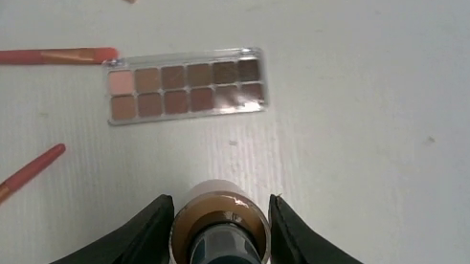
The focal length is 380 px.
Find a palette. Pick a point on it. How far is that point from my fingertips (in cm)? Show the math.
Where the fingertips would meet: pixel (221, 205), depth ~ 14.9 cm
Palette: pixel (170, 86), depth ~ 30.7 cm
Forward = object depth - fingertip depth = 30.7 - 14.9 = 15.8 cm
Right of the fingertips ~ -4.8 cm
Down from the fingertips ~ -8.0 cm
Straight-line distance = sqrt(forward**2 + right**2 + down**2) = sqrt(15.8**2 + (-4.8)**2 + (-8.0)**2) = 18.3 cm
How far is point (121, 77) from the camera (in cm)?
30.4
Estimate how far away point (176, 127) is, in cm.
30.8
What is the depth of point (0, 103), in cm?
29.3
